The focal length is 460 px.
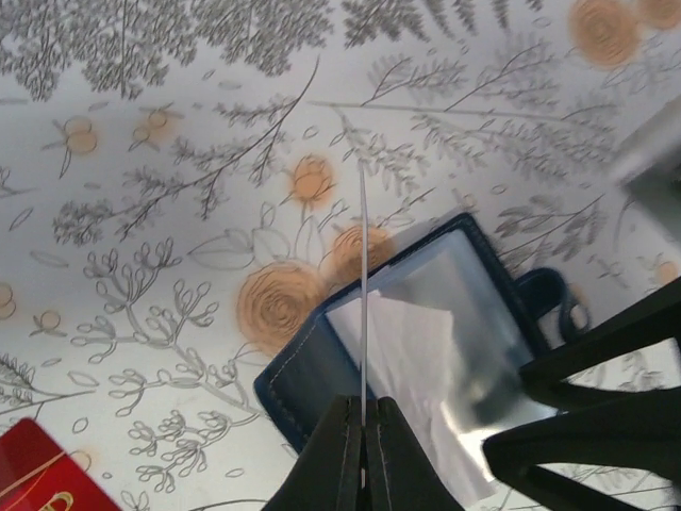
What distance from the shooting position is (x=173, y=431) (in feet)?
0.601

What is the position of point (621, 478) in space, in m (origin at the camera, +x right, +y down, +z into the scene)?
(0.136, 0.108, 0.216)

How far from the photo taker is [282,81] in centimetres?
20.0

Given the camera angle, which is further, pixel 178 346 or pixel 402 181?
pixel 402 181

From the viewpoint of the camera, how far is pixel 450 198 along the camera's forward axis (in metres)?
0.210

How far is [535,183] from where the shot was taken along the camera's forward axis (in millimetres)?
218

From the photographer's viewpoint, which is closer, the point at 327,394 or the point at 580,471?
the point at 327,394

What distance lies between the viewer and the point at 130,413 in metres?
0.181

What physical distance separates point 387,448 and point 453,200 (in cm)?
15.8

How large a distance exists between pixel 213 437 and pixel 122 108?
0.137 m

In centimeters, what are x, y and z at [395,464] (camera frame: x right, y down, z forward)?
(0.8, 2.9, 6.4)

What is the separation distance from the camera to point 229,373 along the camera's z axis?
0.188 metres

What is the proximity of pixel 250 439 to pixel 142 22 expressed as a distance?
0.177m

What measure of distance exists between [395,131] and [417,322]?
0.281 feet

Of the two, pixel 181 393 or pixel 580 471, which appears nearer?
pixel 181 393

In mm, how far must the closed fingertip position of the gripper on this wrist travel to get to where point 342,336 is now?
91

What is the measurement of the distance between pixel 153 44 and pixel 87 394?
0.143 m

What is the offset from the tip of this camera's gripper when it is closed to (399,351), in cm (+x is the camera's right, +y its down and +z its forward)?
(1.9, 0.5, 9.1)

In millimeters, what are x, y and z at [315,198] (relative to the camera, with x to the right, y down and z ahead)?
(-11, -25, 199)

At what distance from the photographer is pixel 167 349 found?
18.5 centimetres

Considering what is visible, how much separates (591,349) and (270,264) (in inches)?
5.13

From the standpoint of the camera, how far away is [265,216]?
0.195 m

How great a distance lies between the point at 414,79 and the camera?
0.211 meters

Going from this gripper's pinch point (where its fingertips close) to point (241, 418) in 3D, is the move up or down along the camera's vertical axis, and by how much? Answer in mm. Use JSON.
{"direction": "down", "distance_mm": 32}

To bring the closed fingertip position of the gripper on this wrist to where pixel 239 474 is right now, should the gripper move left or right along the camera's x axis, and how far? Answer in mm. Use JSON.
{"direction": "left", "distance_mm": 46}
